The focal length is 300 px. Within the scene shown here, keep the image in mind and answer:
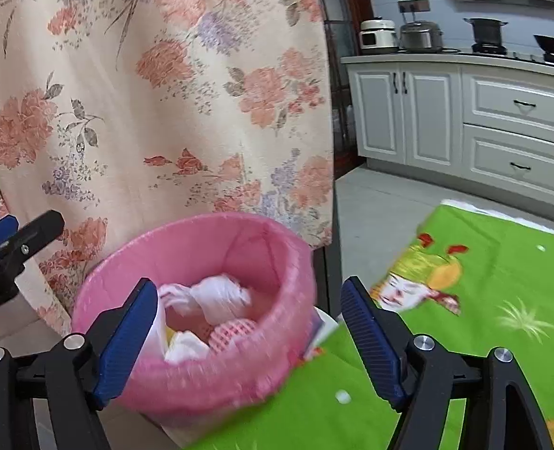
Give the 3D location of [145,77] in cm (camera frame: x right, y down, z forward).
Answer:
(-18.5, -21.0, 35.5)

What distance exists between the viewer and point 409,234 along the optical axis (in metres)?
1.361

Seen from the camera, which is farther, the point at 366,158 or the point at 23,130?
the point at 366,158

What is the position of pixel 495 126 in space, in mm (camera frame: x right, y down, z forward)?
(1147, -475, 1167)

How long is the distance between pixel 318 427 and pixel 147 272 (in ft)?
0.925

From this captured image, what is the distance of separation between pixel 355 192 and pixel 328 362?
1.653 meters

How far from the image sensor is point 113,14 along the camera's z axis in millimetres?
296

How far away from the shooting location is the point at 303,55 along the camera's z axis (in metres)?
0.525

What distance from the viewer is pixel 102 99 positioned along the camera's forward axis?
33.5 cm

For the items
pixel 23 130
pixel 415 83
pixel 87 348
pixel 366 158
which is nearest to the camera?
pixel 87 348

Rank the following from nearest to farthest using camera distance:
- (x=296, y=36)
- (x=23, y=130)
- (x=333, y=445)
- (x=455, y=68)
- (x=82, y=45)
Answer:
(x=333, y=445)
(x=23, y=130)
(x=82, y=45)
(x=296, y=36)
(x=455, y=68)

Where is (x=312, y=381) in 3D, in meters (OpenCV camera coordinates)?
(0.033, 0.136, 0.233)

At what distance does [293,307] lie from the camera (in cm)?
21.5

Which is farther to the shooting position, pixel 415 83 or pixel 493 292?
pixel 415 83

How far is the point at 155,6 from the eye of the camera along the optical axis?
0.302 meters

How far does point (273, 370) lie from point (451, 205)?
0.367 meters

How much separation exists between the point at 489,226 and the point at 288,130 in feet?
1.309

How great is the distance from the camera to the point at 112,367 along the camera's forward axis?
0.228ft

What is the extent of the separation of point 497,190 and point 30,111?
1.894 meters

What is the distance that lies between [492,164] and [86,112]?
5.681 feet

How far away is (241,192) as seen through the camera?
0.482 m

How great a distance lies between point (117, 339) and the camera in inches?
3.02
